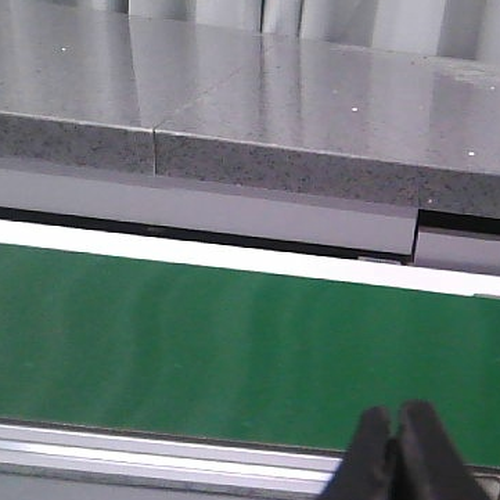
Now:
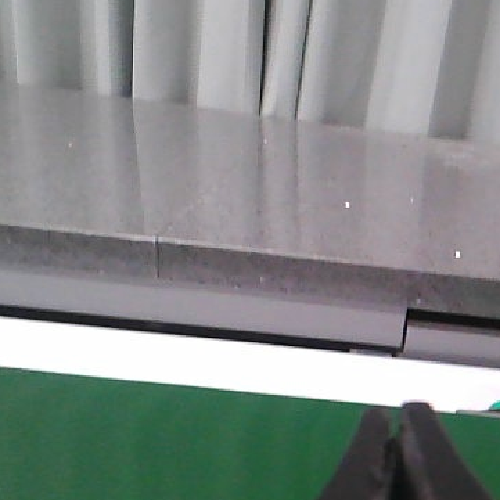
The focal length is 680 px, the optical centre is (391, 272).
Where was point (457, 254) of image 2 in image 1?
[471, 154]
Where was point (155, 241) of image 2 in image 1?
[153, 132]
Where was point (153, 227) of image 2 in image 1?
[150, 121]
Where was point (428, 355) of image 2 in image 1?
[440, 263]
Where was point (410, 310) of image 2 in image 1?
[421, 212]
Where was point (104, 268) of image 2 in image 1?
[99, 162]
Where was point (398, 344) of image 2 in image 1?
[408, 251]
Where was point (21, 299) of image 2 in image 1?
[13, 198]
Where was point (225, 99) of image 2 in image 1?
[224, 17]
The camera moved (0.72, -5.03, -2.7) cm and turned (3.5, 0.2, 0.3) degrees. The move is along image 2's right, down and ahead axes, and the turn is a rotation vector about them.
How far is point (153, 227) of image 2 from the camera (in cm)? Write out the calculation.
Match in image 1: (150, 121)
Lens distortion: small
With the camera's turn undone = (150, 121) rotated by (-3.5, -0.2, -0.3) degrees = (149, 165)
Parallax in y = 165 - 227 = -62 px
Pixels from centre = 165 - 272 = -107 px
Depth = (focal length * move down - pixels from centre * move ahead) / parallax = (680 * (-5.03) - (-107) * (-2.7)) / (-62) = (-3420.4 - 288.9) / (-62) = -3709.3 / (-62) = 59.8 cm
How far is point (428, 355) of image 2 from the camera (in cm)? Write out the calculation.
Match in image 1: (440, 263)
Lens distortion: small
With the camera's turn undone = (440, 263) rotated by (-3.5, -0.2, -0.3) degrees = (438, 304)
Parallax in y = 304 - 355 = -51 px
Pixels from centre = 304 - 272 = 32 px
Depth = (focal length * move down - pixels from centre * move ahead) / parallax = (680 * (-5.03) - 32 * (-2.7)) / (-51) = (-3420.4 - (-86.4)) / (-51) = -3334 / (-51) = 65.4 cm
